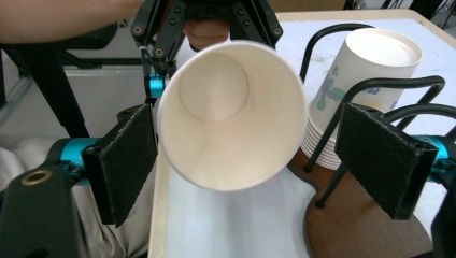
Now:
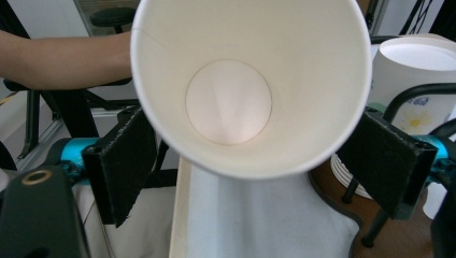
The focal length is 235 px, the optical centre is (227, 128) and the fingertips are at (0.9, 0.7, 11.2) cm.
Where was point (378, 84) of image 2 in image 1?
[341, 72]
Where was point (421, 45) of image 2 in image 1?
[382, 38]
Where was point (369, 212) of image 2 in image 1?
[324, 179]
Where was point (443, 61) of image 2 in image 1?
[397, 56]
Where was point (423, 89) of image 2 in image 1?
[373, 83]
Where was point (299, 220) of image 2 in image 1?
[267, 186]
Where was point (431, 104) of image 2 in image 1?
[381, 94]
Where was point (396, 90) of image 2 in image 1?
[354, 80]
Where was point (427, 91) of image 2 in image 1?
[376, 85]
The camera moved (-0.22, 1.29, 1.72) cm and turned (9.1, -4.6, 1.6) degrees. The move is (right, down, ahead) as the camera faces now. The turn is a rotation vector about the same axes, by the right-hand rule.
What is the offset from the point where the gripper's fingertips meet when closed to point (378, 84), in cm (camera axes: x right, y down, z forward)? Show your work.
Match in image 1: (341, 72)
Lens distortion: small
Without the rotation = (341, 72) rotated by (-9.1, 4.6, -1.6) degrees = (361, 105)
Disparity in y = 105 − 84 = 21 px
Pixels from centre = 105 − 128 = -23 px
Depth = (focal length × move down − pixels from centre × move ahead) / disparity = (235 × 1.29 − (-23) × 1.72) / 21 = (303.15 − (-39.56)) / 21 = 342.71 / 21 = 16.3 cm
Right of the camera = (x − centre x) × depth / focal length = (378 − 227) × 16.3 / 235 = 10.5 cm
Down from the camera = (y − centre y) × depth / focal length = (84 − 128) × 16.3 / 235 = -3.1 cm
From the fingertips = (right, down, depth) − fingertips = (10.5, -3.1, 16.3) − (0.9, 0.7, 11.2) = (9.6, -3.8, 5.1) cm
Is that point where the fingertips would close? no
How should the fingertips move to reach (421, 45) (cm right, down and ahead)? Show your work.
Match in image 1: (382, 38)
Lens distortion: small
Without the rotation = (382, 38) rotated by (-9.1, 4.6, -1.6) degrees = (400, 70)
Disparity in y = 70 − 45 = 25 px
Pixels from centre = 70 − 128 = -58 px
Depth = (focal length × move down − pixels from centre × move ahead) / disparity = (235 × 1.29 − (-58) × 1.72) / 25 = (303.15 − (-99.76)) / 25 = 402.91 / 25 = 16.1 cm
Right of the camera ≈ 13.4 cm
Down from the camera ≈ -5.8 cm
From the fingertips = (right, down, depth) − fingertips = (13.4, -5.8, 16.1) − (0.9, 0.7, 11.2) = (12.5, -6.5, 4.9) cm
Is that point where the fingertips would close? no
